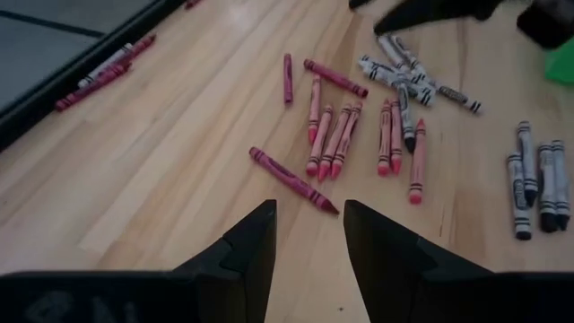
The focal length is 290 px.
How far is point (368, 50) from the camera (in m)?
0.346
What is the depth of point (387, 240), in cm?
7.3
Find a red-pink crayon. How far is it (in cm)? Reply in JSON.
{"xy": [285, 176], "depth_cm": 23.5}
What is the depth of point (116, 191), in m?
0.234
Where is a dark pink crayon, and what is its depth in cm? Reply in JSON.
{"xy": [118, 70], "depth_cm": 32.3}
